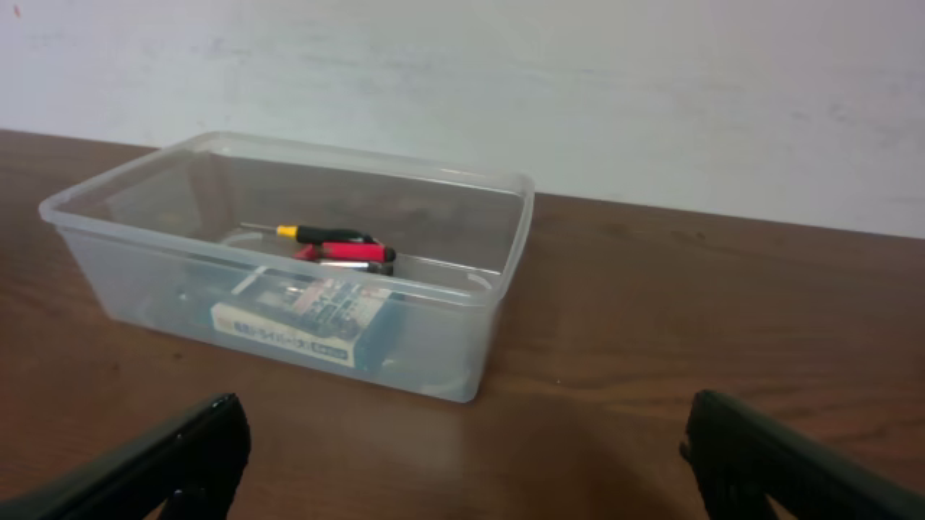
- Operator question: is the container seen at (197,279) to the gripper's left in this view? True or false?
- True.
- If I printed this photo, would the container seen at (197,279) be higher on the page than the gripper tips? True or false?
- True.
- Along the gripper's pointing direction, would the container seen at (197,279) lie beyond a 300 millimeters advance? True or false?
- False.
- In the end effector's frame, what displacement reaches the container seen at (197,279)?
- Left: 169 millimeters, down: 66 millimeters and forward: 194 millimeters.
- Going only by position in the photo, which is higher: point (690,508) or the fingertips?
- The fingertips.
